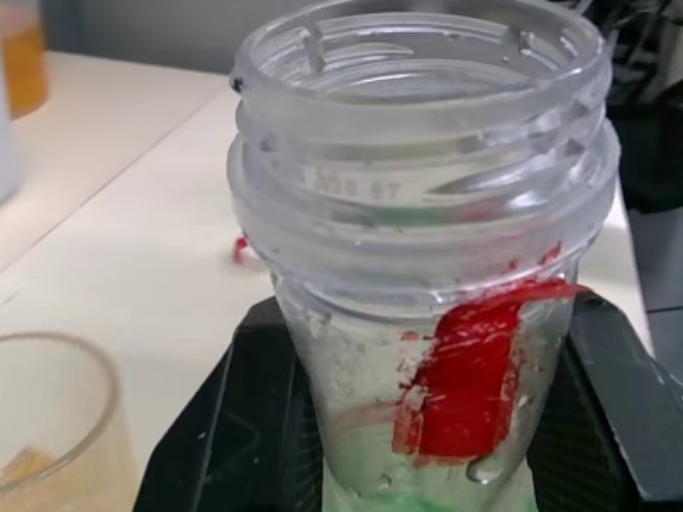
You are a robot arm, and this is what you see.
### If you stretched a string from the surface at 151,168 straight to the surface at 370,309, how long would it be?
0.503 m

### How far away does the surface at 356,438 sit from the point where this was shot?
0.073 m

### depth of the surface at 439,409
0.069 m

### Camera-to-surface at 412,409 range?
0.069 m

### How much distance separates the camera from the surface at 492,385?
0.067 m

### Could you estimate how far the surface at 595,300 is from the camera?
0.073 m

